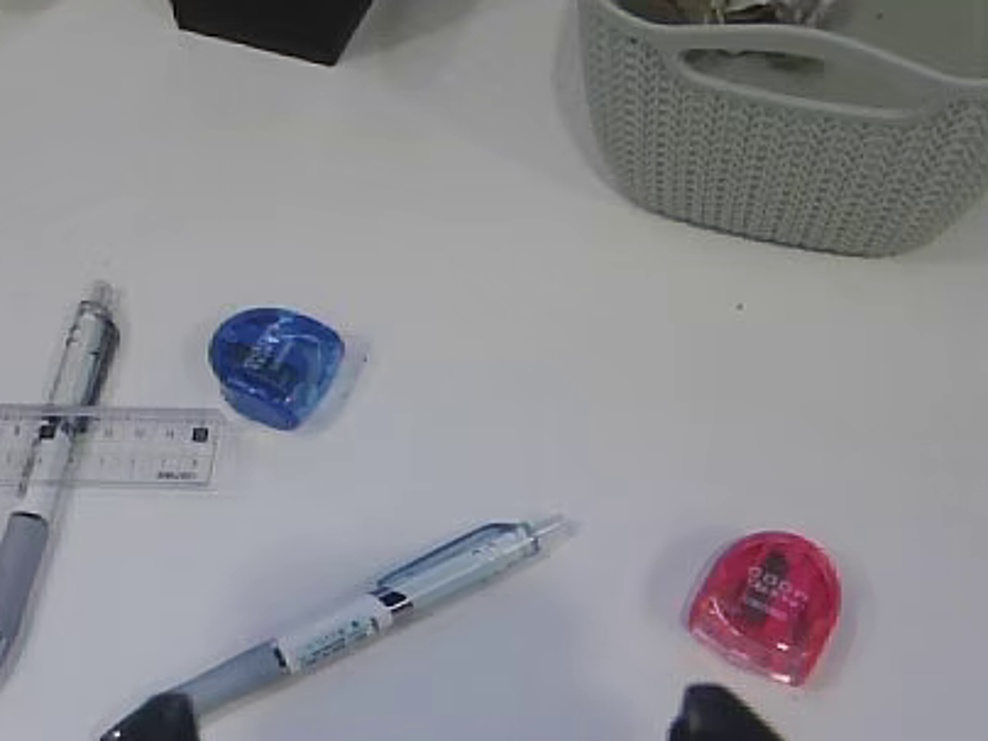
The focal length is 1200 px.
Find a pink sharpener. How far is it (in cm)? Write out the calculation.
Position in the image: (769, 610)
Opposite edges: (735, 661), (809, 538)
Span in the image = sqrt((809 - 735)^2 + (661 - 538)^2) = 144 px
Real span ≈ 4.2 cm
Depth = focal length * real span / span in the image = 1200 * 4.2 / 144 = 35.0 cm
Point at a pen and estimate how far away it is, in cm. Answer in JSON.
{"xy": [363, 629], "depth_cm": 34.9}
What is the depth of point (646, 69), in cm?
35.9
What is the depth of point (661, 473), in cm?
37.8
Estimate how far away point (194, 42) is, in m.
0.490
